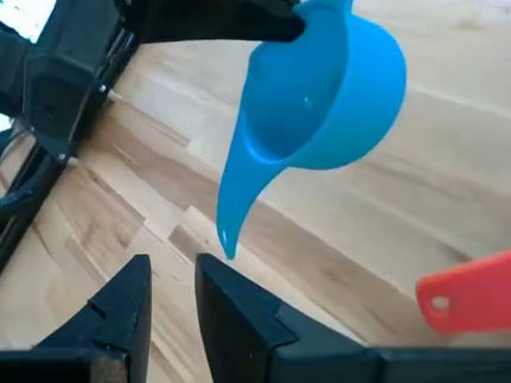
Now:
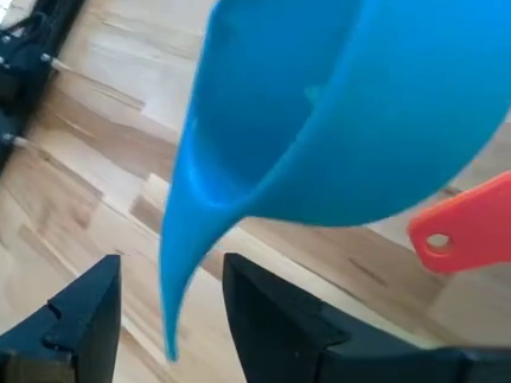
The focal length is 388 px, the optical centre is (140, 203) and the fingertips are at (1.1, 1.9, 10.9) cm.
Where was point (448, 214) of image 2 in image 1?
[451, 281]
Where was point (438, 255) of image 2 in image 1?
[439, 314]
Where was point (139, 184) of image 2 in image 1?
[178, 214]
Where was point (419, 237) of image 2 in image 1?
[424, 297]
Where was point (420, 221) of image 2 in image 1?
[427, 282]
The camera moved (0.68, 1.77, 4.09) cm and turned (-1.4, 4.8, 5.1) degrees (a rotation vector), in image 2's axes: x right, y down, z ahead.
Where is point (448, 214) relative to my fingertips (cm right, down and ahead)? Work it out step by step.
In image 1: (451, 281)
Lens distortion: small
With the camera's turn undone = (451, 281) rotated by (1.4, -4.8, -5.1) degrees = (405, 242)
Parallax in x = 405 - 448 = -43 px
Pixels from centre = 405 - 140 = 265 px
Depth = (focal length * move right - pixels from centre * move ahead) / parallax = (388 * 0.68 - 265 * 4.09) / (-43) = (263.84 - 1083.85) / (-43) = -820.01 / (-43) = 19.1 cm
Right of the camera ~ 15.4 cm
Down from the camera ~ 0.5 cm
From the fingertips = (right, down, depth) - fingertips = (15.4, 0.5, 19.1) - (1.1, 1.9, 10.9) = (14.3, -1.4, 8.2) cm
Between the fingers? no
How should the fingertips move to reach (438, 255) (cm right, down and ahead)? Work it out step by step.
In image 1: (439, 314)
Lens distortion: small
With the camera's turn undone = (439, 314) rotated by (1.4, -4.8, -5.1) degrees = (396, 274)
Parallax in x = 396 - 438 = -42 px
Pixels from centre = 396 - 140 = 256 px
Depth = (focal length * move right - pixels from centre * move ahead) / parallax = (388 * 0.68 - 256 * 4.09) / (-42) = (263.84 - 1047.04) / (-42) = -783.2 / (-42) = 18.6 cm
Right of the camera = (x - centre x) * depth / focal length = (438 - 140) * 18.6 / 388 = 14.3 cm
Down from the camera = (y - centre y) * depth / focal length = (255 - 203) * 18.6 / 388 = 2.5 cm
From the fingertips = (right, down, depth) - fingertips = (14.3, 2.5, 18.6) - (1.1, 1.9, 10.9) = (13.2, 0.6, 7.7) cm
Between the fingers? no
